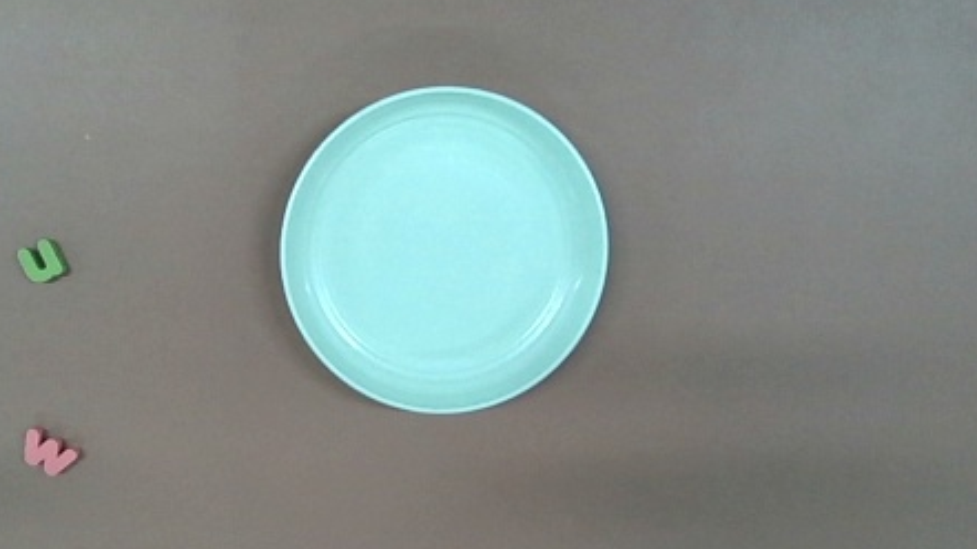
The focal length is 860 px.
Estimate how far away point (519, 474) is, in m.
0.58
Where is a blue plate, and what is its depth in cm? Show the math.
Position in the image: (446, 220)
Opposite edges: (282, 250), (608, 250)
Size in the image = 608 - 282 = 326 px
Real size ≈ 19.7 cm
Distance from the camera = focal length · real size / size in the image = 860 · 19.7 / 326 = 52.0 cm
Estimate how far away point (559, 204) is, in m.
0.53
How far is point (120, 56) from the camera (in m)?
0.52
